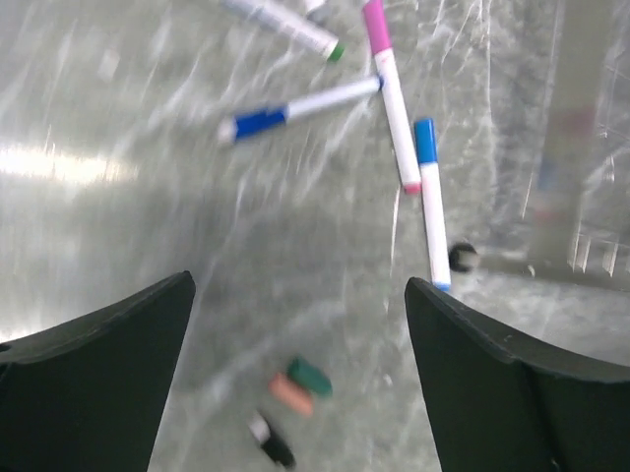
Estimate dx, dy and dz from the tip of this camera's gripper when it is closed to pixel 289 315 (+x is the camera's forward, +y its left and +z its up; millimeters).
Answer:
(88, 9, -30)

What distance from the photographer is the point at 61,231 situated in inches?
7.20

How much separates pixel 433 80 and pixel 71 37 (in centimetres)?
21.8

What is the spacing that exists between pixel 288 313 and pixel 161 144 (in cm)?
12.0

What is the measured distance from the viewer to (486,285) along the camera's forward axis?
0.31m

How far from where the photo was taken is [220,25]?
8.08 inches

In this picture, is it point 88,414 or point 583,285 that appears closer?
point 88,414

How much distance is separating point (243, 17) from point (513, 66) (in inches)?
8.50

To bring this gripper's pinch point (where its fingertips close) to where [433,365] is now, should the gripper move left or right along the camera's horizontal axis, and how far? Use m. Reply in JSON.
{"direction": "right", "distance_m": 0.042}

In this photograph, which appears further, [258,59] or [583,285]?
[583,285]

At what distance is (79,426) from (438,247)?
0.24 metres

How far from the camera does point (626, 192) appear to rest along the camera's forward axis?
382 mm

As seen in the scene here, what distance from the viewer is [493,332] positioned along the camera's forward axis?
3.53 inches

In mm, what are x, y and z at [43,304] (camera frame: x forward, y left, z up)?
(183, 129, -32)

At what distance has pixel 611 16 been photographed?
34.6 cm

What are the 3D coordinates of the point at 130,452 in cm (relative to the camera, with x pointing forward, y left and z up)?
(10.1, 4.9, -5.7)

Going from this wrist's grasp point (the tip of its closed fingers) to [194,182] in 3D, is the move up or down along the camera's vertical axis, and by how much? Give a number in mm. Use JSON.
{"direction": "up", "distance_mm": 48}

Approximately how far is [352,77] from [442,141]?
0.08 meters

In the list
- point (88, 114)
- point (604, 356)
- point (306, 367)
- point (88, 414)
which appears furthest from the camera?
point (604, 356)

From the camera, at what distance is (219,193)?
0.21m

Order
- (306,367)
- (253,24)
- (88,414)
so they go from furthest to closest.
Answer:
(306,367) > (253,24) > (88,414)

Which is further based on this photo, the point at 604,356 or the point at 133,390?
the point at 604,356

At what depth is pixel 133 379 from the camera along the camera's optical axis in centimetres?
10.2

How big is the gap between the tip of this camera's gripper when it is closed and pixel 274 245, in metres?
0.08

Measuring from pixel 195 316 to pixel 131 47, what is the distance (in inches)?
5.58

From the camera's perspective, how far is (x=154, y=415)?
0.379ft

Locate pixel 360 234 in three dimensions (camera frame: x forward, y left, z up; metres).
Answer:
(0.254, -0.031, 0.003)
